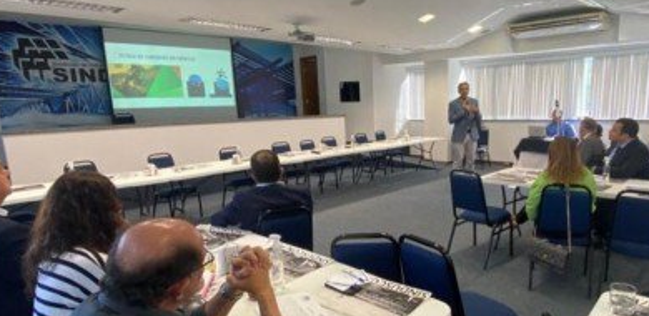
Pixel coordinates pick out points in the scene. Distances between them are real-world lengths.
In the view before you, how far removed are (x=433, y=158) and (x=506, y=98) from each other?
219cm

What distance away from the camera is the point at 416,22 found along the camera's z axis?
7.76 m

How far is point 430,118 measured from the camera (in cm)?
1051

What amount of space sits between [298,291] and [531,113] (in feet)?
29.3

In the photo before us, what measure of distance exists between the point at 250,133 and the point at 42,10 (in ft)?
11.7

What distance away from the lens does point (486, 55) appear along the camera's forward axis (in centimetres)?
932

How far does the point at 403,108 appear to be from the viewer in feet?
38.9

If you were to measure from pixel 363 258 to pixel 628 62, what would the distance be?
8.06m

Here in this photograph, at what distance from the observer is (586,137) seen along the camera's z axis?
4539 millimetres

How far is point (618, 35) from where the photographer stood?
715 cm

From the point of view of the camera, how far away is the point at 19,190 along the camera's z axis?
16.0 feet

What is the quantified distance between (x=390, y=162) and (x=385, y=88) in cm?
290

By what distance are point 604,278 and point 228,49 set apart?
28.5 feet

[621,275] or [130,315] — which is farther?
[621,275]

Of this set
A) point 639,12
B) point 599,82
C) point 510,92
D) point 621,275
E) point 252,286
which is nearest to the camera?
point 252,286

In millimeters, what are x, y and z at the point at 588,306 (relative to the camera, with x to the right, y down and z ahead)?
(1895, 1068, 2895)

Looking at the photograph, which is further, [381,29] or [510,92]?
[510,92]

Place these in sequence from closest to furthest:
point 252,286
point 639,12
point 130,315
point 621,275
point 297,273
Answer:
point 130,315, point 252,286, point 297,273, point 621,275, point 639,12

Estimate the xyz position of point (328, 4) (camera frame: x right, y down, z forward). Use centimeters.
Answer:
(10, -220, 648)

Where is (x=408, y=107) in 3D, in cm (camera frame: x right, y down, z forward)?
(233, -138, 1186)

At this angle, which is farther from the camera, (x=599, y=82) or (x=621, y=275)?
(x=599, y=82)

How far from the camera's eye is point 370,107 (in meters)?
11.3

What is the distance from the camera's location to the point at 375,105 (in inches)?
443
